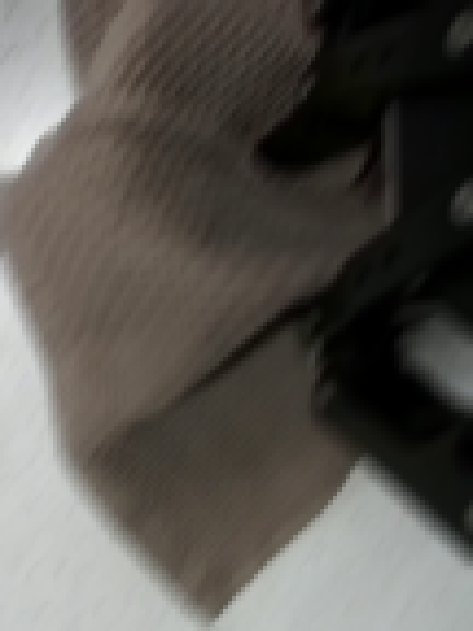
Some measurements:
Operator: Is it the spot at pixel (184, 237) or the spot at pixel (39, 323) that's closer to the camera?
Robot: The spot at pixel (184, 237)
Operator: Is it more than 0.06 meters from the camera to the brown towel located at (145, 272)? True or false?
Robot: True
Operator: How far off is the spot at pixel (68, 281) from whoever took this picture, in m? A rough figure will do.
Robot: 0.14 meters
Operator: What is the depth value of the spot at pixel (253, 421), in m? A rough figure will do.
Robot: 0.19 meters
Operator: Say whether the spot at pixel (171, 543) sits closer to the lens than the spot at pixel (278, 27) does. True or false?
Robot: False
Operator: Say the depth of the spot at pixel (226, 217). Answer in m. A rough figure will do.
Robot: 0.13 meters
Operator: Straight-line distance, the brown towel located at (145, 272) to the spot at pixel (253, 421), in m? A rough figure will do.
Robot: 0.09 meters
